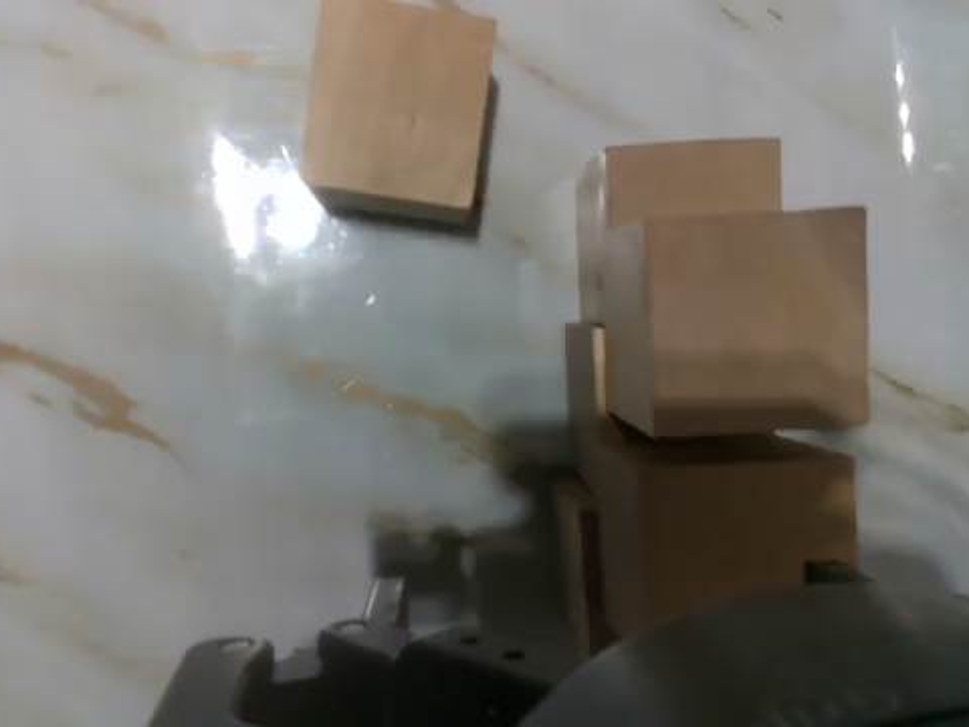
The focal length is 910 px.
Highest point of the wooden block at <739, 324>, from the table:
4.8 inches
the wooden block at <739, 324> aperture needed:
2.9 inches
